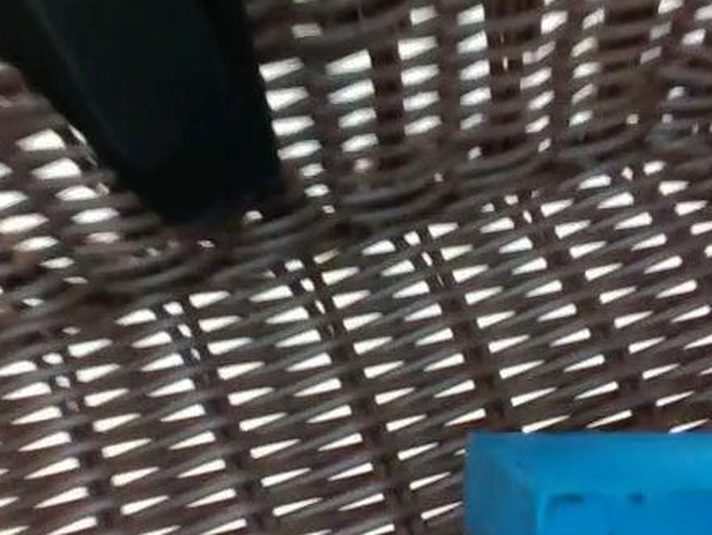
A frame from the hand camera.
- please estimate depth for the spot at (174, 5)
[cm] No need to be exact. Format: JSON
- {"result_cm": 13}
- please estimate depth for the spot at (174, 145)
[cm] No need to be exact. Format: JSON
- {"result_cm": 15}
- please estimate depth for the spot at (202, 137)
[cm] No need to be exact. Format: JSON
- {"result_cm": 15}
- please estimate depth for the spot at (168, 163)
[cm] No need to be exact. Format: JSON
- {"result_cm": 15}
- please estimate depth for the spot at (109, 156)
[cm] No need to be exact. Format: JSON
- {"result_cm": 15}
- please estimate depth for the spot at (147, 147)
[cm] No need to be exact. Format: JSON
- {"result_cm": 15}
- If I'm looking through this camera, how far away is the spot at (205, 46)? [cm] No need to be exact. Format: JSON
- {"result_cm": 14}
